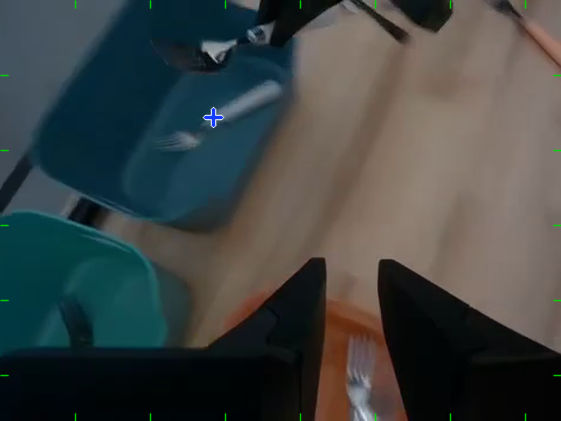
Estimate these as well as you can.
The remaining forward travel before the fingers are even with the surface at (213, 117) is 394 mm.
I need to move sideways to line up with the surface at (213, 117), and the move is 150 mm to the left.
